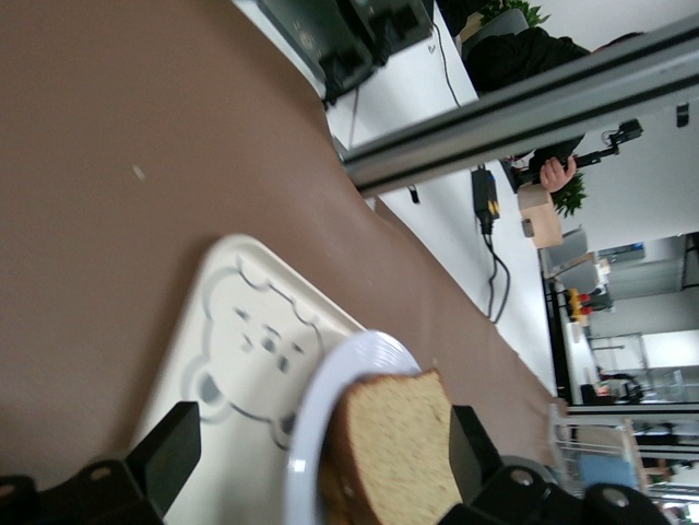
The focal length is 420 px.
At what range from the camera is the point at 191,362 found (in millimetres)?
231

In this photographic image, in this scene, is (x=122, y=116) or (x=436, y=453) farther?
(x=436, y=453)

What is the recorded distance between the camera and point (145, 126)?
238mm

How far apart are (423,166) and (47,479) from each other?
1.059 feet

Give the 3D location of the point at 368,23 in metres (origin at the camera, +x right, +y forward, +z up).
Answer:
(0.014, 0.384, 0.222)

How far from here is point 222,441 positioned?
0.778 feet

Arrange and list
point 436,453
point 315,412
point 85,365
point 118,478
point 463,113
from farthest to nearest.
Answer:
point 463,113, point 436,453, point 315,412, point 85,365, point 118,478

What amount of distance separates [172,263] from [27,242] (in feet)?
0.226

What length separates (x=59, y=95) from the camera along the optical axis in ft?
0.657

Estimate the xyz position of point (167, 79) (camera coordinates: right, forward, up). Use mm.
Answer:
(-113, 257, 115)

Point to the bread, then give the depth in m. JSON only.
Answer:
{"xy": [393, 448], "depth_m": 0.285}

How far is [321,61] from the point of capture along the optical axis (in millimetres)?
419

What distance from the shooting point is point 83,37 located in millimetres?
216

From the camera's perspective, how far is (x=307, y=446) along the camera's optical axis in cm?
24.7

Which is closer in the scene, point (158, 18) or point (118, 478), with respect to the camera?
point (118, 478)

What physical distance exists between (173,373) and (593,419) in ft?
3.903

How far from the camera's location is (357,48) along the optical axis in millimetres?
405

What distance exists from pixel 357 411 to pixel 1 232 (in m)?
0.212
